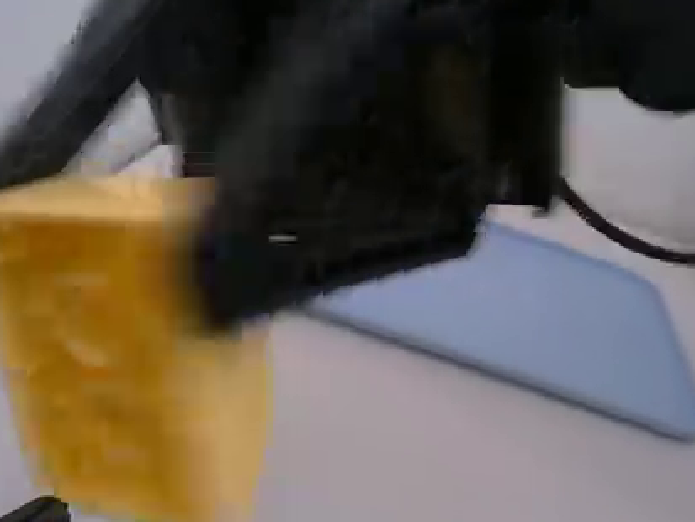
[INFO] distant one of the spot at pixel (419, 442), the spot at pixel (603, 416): spot at pixel (603, 416)
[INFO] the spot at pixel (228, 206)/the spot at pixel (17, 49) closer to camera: spot at pixel (228, 206)
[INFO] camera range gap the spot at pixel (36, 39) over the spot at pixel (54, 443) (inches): 16
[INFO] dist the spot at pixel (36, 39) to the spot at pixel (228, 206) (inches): 19
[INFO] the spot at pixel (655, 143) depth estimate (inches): 31
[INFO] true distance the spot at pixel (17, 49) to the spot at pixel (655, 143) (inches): 27
